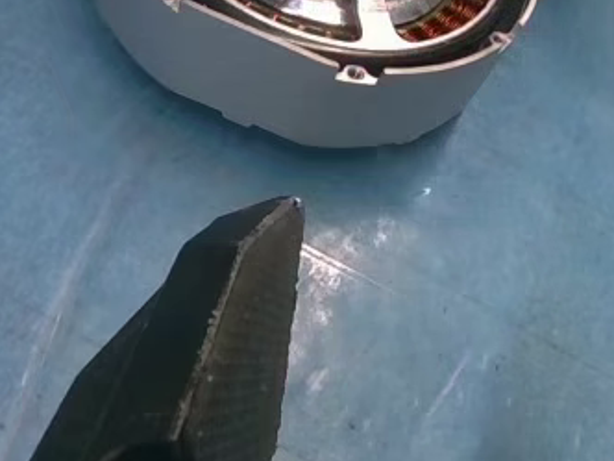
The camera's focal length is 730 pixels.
1. what depth is the spot at (246, 454) at
Use mm. Number only.
82
2. Between the spot at (550, 282) and the spot at (221, 334), which is further from where the shot was taken?
spot at (550, 282)
3. Report the depth value at the spot at (594, 195). Use mm. Number only.
167
